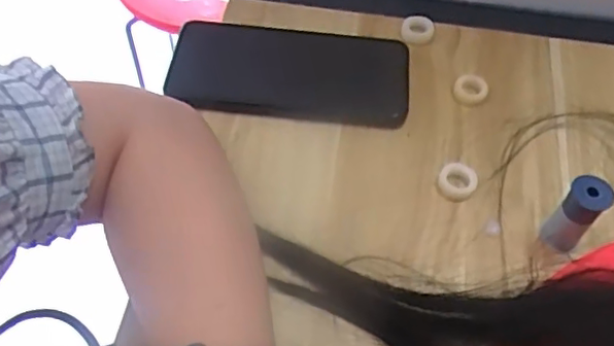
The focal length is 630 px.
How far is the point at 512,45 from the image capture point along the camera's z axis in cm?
46.1

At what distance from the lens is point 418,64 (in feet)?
1.465

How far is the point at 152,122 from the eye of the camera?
13.14 inches

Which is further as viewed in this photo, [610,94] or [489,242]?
[610,94]

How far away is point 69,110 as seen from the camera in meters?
0.293

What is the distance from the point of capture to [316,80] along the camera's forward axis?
0.480m

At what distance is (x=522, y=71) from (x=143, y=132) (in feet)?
0.870

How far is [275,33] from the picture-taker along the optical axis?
1.505ft

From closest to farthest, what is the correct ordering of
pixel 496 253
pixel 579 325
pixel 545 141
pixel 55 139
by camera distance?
pixel 579 325 < pixel 55 139 < pixel 496 253 < pixel 545 141

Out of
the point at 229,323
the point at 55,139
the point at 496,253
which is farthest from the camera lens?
the point at 496,253

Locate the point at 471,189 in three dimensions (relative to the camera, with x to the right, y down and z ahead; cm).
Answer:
(10.0, 1.0, 38.6)

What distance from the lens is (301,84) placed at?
485mm

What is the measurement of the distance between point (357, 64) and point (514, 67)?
0.362 feet

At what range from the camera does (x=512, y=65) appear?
1.463ft

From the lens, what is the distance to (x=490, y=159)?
0.401m

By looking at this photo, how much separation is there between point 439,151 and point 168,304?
0.195 m

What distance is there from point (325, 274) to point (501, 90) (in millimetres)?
185

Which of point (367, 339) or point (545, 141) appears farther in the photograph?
point (545, 141)

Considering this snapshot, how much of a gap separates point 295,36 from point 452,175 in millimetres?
157

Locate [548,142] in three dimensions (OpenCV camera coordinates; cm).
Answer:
(15.8, -2.0, 41.3)

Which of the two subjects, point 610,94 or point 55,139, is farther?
point 610,94

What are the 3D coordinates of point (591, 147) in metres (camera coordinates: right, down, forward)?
(0.186, -0.016, 0.414)
